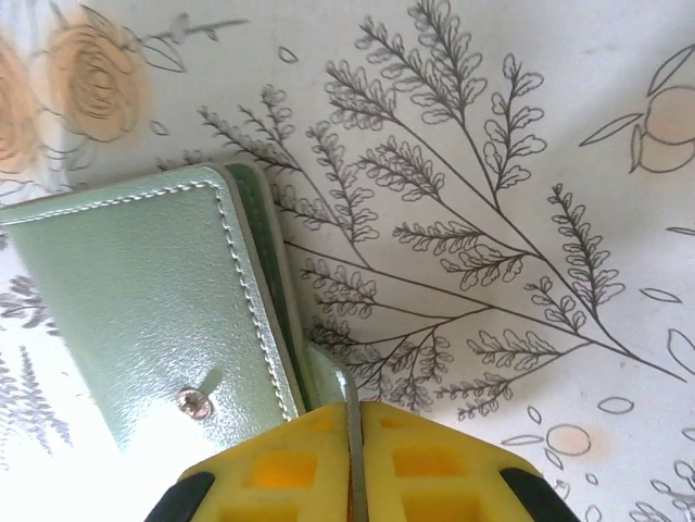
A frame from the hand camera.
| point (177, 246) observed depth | 91 millimeters |
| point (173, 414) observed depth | 112 millimeters |
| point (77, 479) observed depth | 181 millimeters |
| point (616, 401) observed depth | 88 millimeters |
